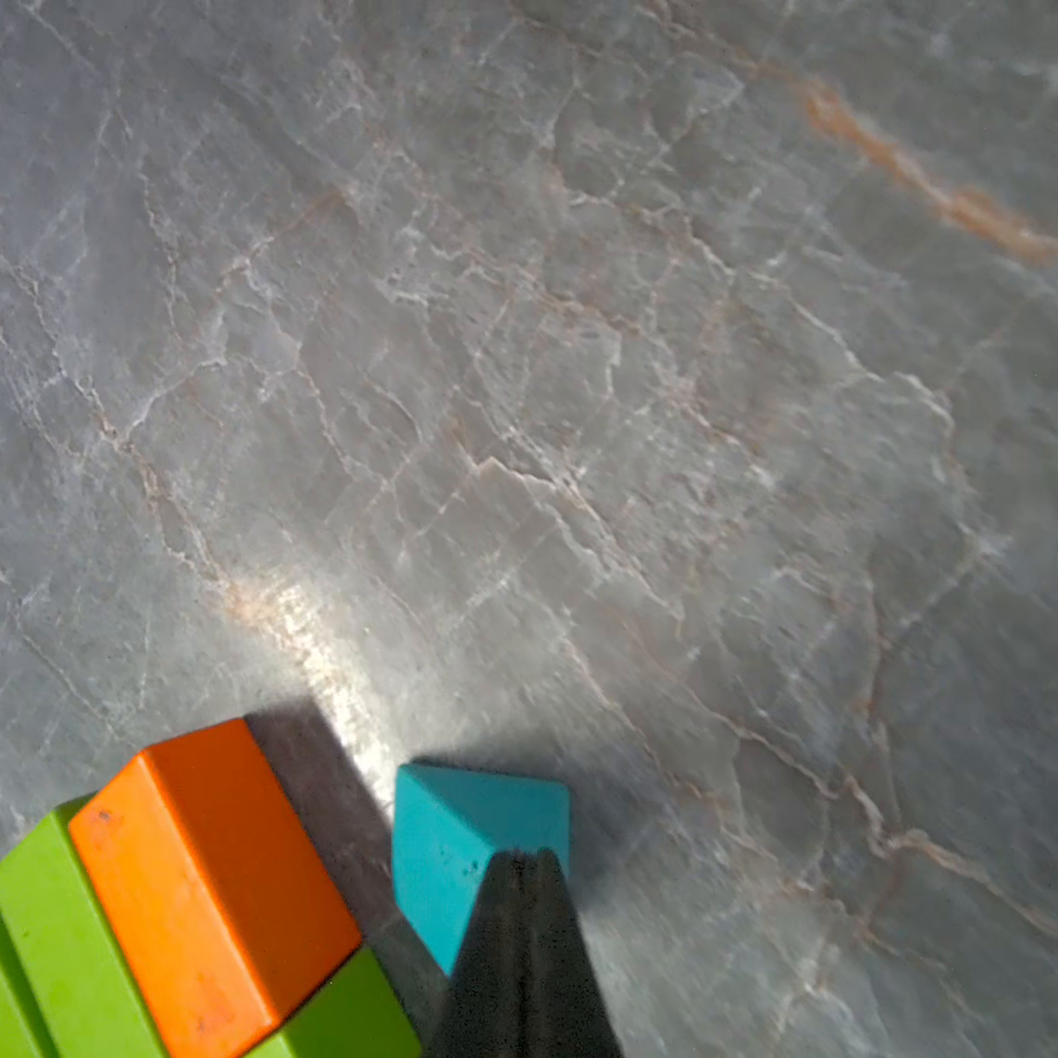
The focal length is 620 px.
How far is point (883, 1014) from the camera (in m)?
0.114
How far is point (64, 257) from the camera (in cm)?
18.7
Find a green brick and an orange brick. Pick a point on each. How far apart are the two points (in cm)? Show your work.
Green brick: pixel (86, 992), depth ≈ 13.5 cm
Orange brick: pixel (228, 915), depth ≈ 12.6 cm
Offset in the image plane ≈ 4.1 cm
Depth offset = 13.5 - 12.6 = 0.9 cm
Distance = sqrt(offset in the image plane^2 + depth offset^2) = sqrt(4.1^2 + 0.9^2) = 4.2 cm
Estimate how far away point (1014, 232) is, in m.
0.111
